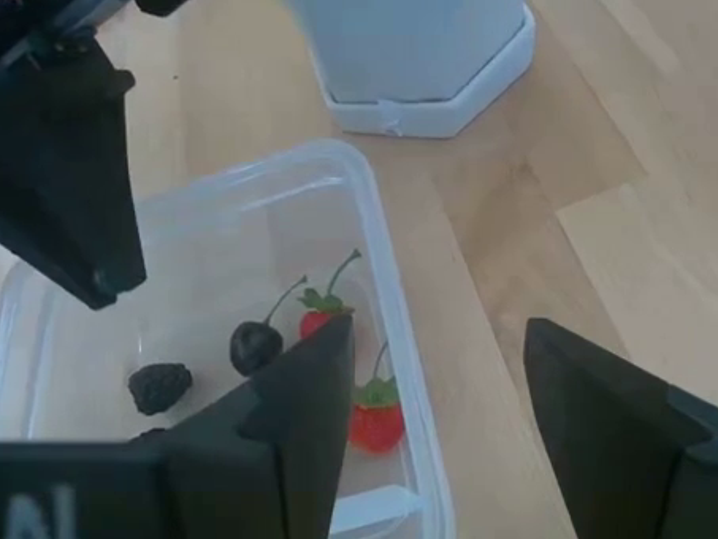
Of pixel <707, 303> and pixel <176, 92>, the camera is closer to pixel <707, 303>.
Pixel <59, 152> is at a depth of 0.174 meters.
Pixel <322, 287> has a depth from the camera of 0.255 meters.
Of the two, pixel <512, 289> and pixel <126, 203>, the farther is pixel <512, 289>.
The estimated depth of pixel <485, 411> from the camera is 0.208 meters.
